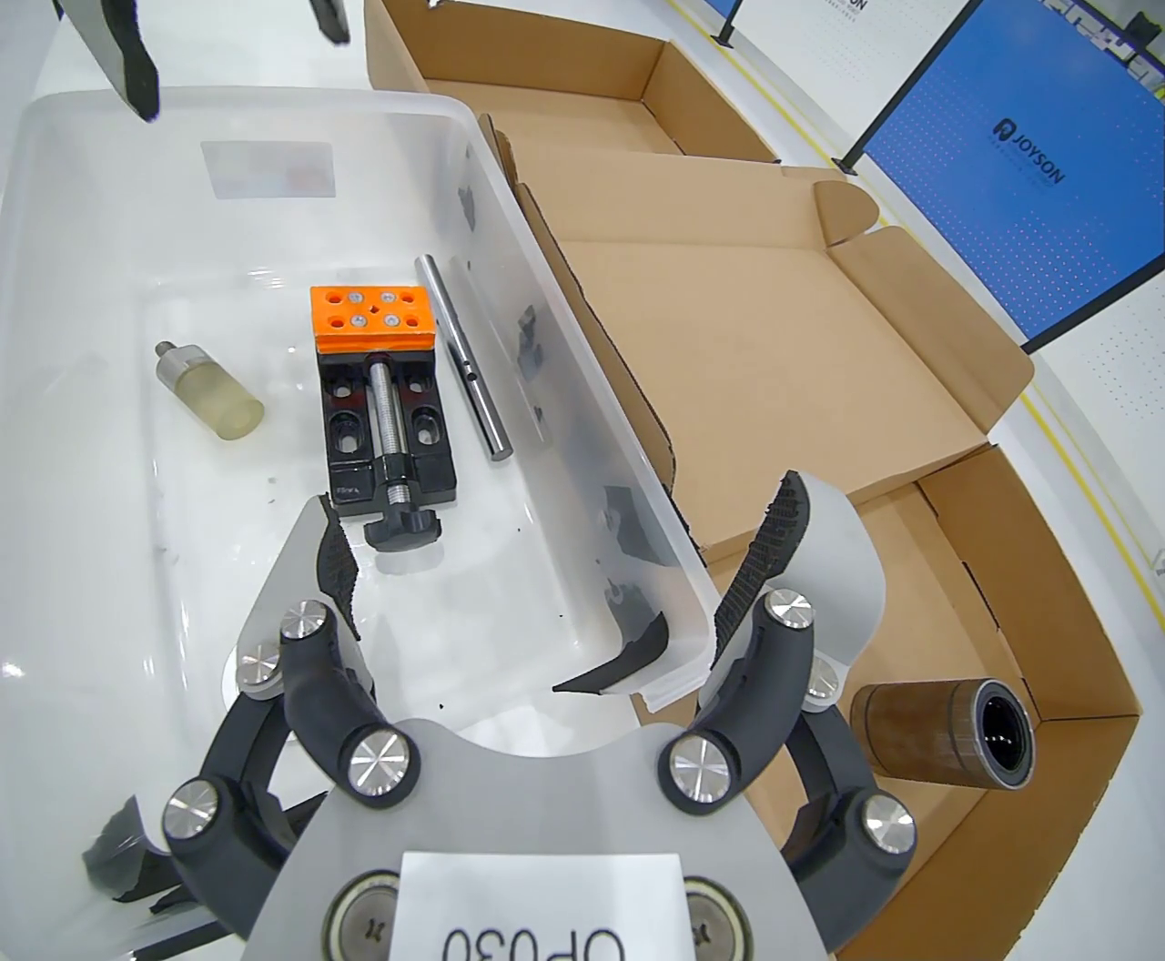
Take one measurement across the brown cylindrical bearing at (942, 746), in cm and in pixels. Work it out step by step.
True span: about 4.9 cm
Edges: (942, 681), (942, 783)
Span in the image = 783 - 681 = 102 px
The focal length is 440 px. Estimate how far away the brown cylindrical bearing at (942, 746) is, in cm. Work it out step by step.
Depth = focal length * true span / span in the image = 440 * 4.9 / 102 = 21.1 cm
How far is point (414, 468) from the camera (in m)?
0.213
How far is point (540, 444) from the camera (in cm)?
23.4
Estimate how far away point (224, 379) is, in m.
0.210
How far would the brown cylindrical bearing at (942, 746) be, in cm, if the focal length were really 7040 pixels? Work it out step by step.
Depth = focal length * true span / span in the image = 7040 * 4.9 / 102 = 338.2 cm
